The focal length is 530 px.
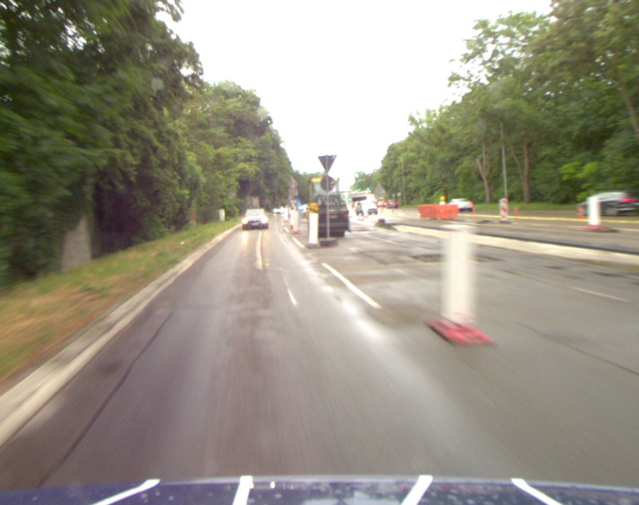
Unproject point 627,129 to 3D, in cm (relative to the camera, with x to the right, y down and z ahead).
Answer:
(2063, -864, 3929)

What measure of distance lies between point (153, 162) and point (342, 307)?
10382mm

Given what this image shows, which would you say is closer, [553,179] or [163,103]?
[163,103]

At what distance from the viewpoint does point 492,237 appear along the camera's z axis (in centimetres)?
2160

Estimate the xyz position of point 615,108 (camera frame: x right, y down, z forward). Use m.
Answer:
(20.99, -10.65, 41.28)

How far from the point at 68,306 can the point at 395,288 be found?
610 centimetres

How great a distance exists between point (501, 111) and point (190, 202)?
28.7 meters

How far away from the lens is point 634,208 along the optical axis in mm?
31354

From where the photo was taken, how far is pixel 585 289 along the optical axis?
10.6 metres

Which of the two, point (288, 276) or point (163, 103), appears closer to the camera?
point (288, 276)

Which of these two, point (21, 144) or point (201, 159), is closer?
point (21, 144)

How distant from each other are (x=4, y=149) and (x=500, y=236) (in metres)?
18.6

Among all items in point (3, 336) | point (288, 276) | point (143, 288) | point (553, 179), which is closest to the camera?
point (3, 336)

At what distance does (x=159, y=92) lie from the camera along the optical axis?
18.0 metres

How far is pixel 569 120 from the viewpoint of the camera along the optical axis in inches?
1779

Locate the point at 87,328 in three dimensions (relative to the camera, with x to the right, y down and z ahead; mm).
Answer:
(-3144, 1010, 6806)

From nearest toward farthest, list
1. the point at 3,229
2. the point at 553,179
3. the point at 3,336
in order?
the point at 3,336, the point at 3,229, the point at 553,179

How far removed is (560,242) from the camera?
18.8 meters

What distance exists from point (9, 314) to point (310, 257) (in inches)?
416

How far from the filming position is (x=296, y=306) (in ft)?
29.3

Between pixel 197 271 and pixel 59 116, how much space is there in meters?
5.80

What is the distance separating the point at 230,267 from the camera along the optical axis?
14394 mm

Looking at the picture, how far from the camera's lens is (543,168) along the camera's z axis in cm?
5182
